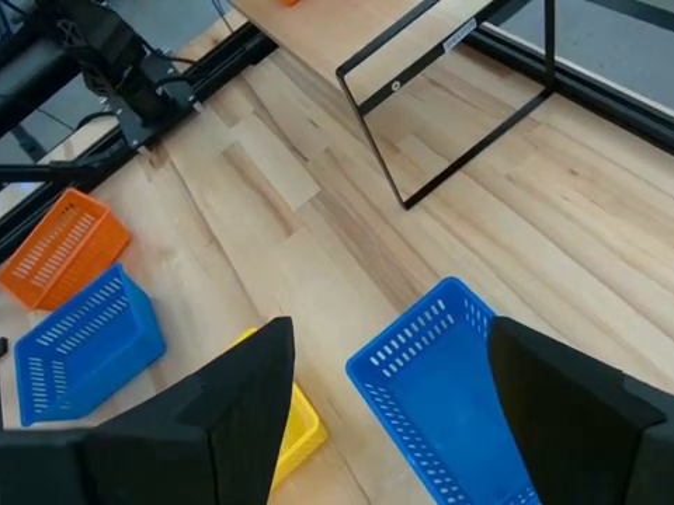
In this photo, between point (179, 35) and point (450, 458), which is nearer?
point (450, 458)

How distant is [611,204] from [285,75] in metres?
0.476

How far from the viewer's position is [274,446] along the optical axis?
88mm

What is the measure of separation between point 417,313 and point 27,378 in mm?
432

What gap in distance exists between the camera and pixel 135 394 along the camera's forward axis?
0.495 meters

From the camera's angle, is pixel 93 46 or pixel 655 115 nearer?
pixel 655 115

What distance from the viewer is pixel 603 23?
1.539 metres

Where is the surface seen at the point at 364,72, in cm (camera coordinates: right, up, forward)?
(2.1, 13.4, 33.9)

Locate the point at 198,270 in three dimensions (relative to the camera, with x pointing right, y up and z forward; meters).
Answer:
(-0.164, -0.021, 0.548)

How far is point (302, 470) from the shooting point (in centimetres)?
38.7

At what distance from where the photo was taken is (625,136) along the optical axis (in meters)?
0.417

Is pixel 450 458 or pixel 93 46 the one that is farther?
pixel 93 46

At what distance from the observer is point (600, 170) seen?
41.1 cm

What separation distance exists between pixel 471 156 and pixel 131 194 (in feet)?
1.593

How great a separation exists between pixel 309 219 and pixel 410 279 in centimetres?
14.6

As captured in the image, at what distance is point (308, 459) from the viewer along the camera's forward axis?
38.9 centimetres

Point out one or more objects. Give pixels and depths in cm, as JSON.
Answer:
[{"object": "blue basket", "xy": [450, 379], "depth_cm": 37.4}]

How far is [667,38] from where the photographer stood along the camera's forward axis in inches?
55.60
